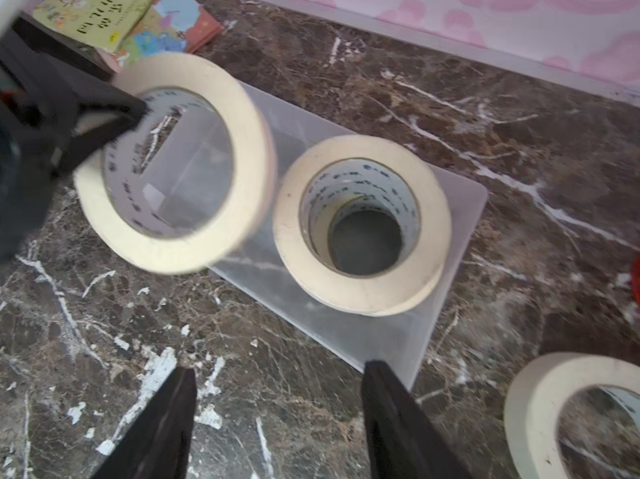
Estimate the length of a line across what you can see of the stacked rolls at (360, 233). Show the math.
Real size ≈ 11.7 cm
Opposite edges: (342, 311), (383, 138)
Size in pixels = √((383 − 342)² + (311 − 138)²) = 178 px
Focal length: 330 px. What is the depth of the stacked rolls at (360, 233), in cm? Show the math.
Depth = focal length × real size ÷ size in pixels = 330 × 11.7 ÷ 178 = 21.7 cm
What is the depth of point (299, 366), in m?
0.302
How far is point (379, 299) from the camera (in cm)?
20.6
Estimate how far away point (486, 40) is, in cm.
39.0
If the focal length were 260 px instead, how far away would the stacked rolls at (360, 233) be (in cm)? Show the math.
Depth = focal length × real size ÷ size in pixels = 260 × 11.7 ÷ 178 = 17.1 cm
